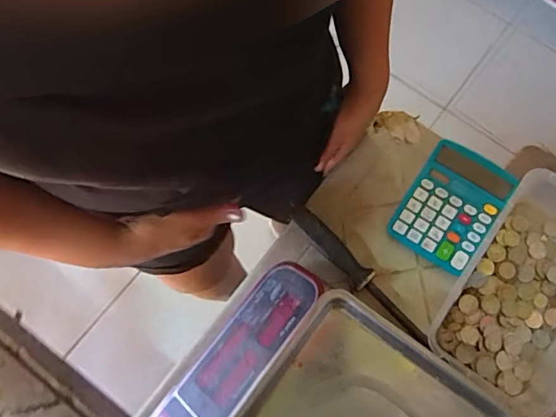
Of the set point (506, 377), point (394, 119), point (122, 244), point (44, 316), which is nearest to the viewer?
point (122, 244)

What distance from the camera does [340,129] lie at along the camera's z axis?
1.902 ft

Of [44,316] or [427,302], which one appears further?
[44,316]

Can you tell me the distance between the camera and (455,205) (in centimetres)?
57.5

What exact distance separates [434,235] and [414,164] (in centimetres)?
10.8

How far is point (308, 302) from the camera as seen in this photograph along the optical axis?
531mm

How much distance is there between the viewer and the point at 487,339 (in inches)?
21.22

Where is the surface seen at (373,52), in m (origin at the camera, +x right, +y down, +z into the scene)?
(0.113, -0.179, 0.536)

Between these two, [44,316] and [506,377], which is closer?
[506,377]

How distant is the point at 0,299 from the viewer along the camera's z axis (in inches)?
54.11

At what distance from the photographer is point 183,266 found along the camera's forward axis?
28.91 inches

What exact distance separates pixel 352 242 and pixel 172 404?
27.2 cm

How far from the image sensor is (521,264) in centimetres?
55.7

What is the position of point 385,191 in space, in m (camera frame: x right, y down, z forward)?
(0.147, -0.023, 0.619)

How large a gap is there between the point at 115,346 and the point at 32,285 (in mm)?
270

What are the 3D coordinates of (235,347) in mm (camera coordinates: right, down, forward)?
(-41, 155, 550)

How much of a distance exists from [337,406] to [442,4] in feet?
4.396

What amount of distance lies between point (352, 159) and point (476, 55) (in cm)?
114.3

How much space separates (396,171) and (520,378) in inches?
11.91

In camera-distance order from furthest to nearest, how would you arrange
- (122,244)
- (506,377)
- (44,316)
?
(44,316)
(506,377)
(122,244)

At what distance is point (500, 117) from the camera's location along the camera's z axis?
4.922 ft

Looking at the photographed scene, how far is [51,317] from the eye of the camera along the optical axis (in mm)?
1364

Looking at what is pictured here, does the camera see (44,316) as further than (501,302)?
Yes
